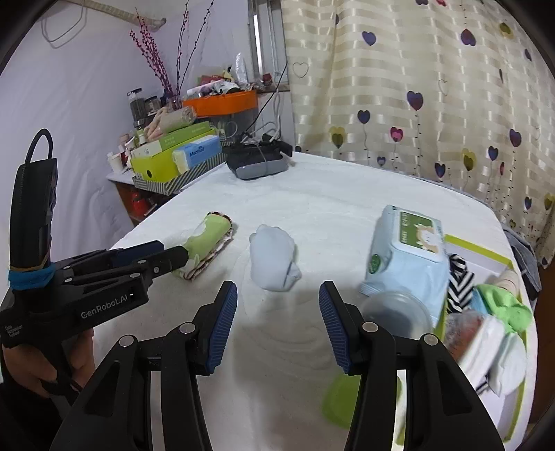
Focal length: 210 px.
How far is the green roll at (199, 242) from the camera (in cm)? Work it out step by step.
Real size ~ 4.8 cm
Opposite edges: (190, 235), (216, 256)
Size in pixels = sqrt((216 - 190)**2 + (256 - 235)**2) = 33 px
Distance from the camera = focal length * real size / size in pixels = 210 * 4.8 / 33 = 30.5 cm
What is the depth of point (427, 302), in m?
0.163
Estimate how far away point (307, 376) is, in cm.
16.5
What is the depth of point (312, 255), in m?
0.287
